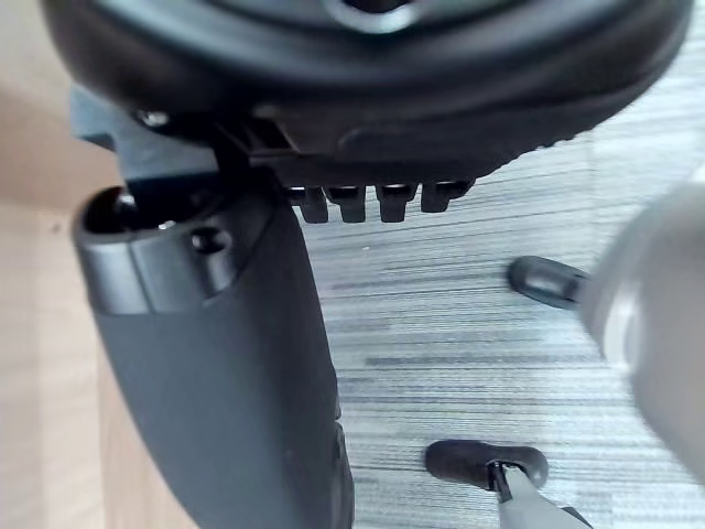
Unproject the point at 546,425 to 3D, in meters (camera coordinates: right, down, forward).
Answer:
(0.311, 0.260, 0.550)

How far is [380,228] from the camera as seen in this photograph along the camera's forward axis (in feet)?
2.10

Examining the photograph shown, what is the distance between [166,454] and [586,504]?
705 mm

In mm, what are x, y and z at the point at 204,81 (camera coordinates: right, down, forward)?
(-20, -25, 44)

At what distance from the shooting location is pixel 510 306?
574 millimetres

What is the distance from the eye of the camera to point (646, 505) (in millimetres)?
507

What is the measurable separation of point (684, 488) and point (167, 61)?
2.581 ft

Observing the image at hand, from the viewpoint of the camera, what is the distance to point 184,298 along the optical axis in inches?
2.01

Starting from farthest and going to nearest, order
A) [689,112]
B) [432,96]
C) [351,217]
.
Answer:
[689,112], [351,217], [432,96]

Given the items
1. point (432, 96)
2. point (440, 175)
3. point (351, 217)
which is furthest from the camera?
point (351, 217)

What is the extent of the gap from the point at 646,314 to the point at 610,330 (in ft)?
0.06

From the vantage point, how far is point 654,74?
0.169 ft

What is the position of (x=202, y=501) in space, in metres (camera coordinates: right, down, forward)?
(-0.032, 0.048, 0.068)

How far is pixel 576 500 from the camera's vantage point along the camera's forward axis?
53.3cm

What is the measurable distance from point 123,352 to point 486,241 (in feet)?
1.96

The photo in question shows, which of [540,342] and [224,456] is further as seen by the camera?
[540,342]

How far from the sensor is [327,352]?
0.09 m

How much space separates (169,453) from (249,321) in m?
0.03

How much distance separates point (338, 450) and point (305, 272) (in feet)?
0.17

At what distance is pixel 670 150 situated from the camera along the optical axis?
20.54 inches

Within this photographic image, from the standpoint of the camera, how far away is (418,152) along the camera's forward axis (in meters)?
0.06

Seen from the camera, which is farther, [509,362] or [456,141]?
[509,362]

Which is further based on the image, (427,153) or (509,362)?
(509,362)
